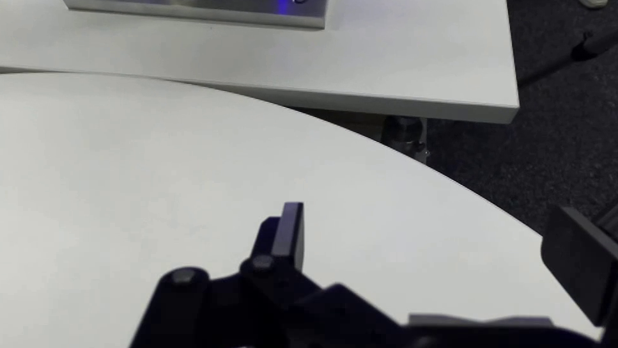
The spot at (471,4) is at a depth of 42 cm.
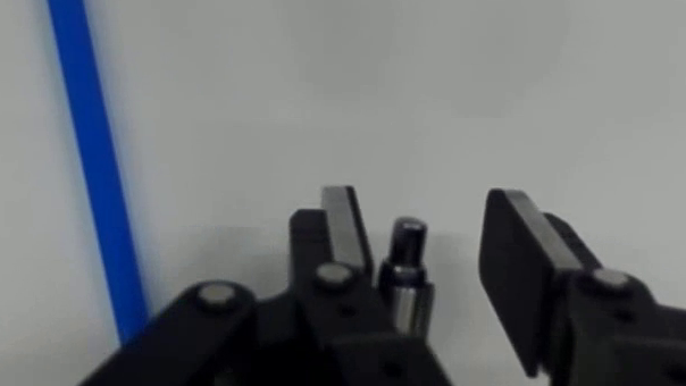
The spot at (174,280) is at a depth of 19 cm.
